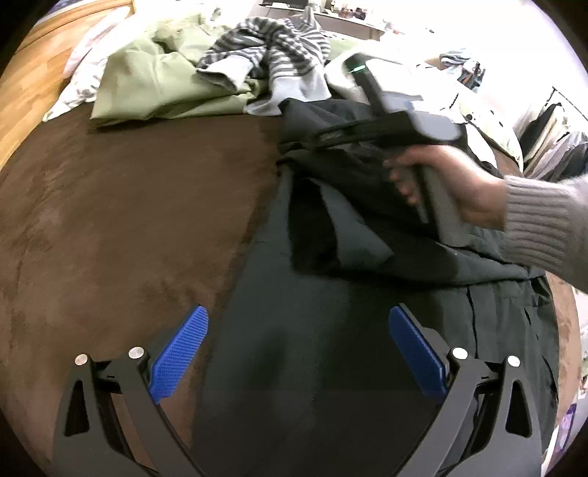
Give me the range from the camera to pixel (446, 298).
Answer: I'd say 19.5 centimetres.
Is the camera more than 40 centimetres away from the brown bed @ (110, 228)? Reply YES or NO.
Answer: NO.
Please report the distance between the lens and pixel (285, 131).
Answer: About 28.9 centimetres from the camera.
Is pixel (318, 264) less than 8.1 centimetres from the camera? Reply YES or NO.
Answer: NO.
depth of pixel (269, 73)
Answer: Around 32.2 centimetres.
